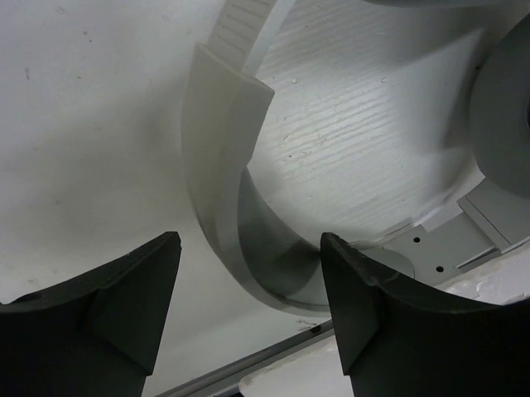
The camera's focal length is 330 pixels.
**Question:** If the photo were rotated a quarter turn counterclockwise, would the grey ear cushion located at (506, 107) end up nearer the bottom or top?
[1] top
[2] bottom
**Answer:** [1]

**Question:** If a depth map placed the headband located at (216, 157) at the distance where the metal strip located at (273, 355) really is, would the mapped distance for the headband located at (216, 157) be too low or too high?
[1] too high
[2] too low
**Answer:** [1]

